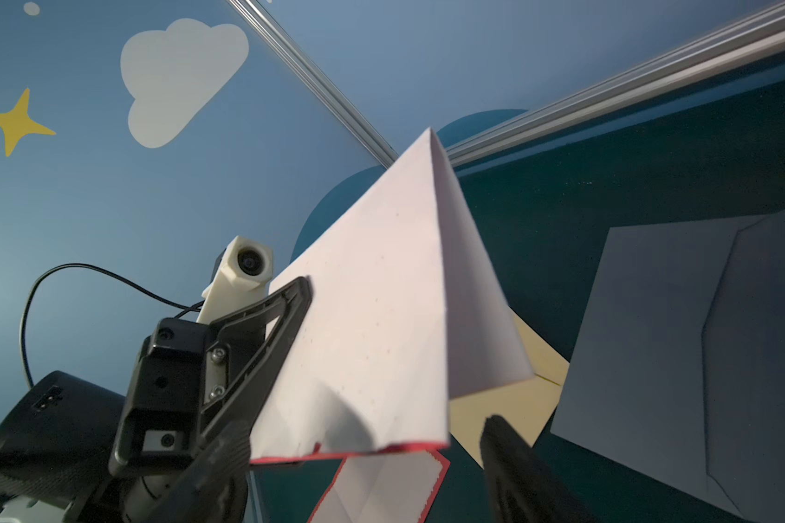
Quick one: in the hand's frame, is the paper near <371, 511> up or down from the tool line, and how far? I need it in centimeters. down 33.0
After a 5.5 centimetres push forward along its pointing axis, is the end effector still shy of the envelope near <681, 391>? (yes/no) yes
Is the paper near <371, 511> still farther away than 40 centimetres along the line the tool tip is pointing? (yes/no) no
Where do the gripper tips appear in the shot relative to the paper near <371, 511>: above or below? above
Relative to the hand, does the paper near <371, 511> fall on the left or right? right
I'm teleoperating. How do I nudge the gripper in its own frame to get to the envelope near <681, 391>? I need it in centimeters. right 24.2 / down 9.7 / forward 10.8
